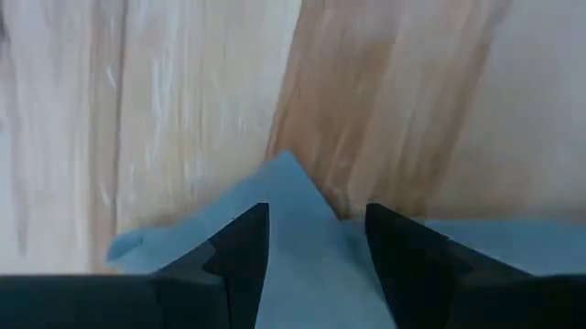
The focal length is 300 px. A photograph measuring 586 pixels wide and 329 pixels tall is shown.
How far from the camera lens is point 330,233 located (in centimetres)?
11.6

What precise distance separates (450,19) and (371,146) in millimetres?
46

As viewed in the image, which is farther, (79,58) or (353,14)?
(79,58)

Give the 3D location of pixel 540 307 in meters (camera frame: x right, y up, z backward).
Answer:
(0.035, -0.020, -0.041)

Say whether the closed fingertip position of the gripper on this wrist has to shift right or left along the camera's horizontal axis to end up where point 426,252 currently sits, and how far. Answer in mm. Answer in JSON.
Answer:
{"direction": "right", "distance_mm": 21}

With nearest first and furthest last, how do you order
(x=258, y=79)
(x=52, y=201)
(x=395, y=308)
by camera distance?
(x=395, y=308) < (x=258, y=79) < (x=52, y=201)

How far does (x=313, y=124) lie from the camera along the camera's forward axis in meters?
0.11

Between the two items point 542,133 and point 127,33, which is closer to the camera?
point 542,133

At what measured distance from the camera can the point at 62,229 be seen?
0.536 feet

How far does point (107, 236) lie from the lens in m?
0.15

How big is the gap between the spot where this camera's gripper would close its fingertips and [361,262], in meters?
0.02

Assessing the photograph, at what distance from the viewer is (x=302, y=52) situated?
0.341 ft

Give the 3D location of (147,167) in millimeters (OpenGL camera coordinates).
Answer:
(-68, 0, -136)

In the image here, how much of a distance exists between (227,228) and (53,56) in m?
0.12

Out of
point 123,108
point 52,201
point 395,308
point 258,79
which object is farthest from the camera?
point 52,201

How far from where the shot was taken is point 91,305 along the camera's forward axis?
0.03 m

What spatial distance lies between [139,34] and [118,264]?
11.2cm

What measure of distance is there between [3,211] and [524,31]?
0.864 ft

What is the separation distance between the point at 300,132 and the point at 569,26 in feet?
0.28

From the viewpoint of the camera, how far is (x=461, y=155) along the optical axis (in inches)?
3.90

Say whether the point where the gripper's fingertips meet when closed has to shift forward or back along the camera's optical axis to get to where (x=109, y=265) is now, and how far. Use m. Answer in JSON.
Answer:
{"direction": "forward", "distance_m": 0.045}

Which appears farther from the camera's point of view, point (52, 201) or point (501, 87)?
point (52, 201)

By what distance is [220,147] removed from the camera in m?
0.12

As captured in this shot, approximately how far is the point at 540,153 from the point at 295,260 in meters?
0.09

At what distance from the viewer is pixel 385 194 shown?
109 mm

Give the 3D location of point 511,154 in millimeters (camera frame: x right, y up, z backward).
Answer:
(70, 4, -95)

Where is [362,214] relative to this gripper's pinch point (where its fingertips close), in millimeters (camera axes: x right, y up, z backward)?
(15, 1, -4)
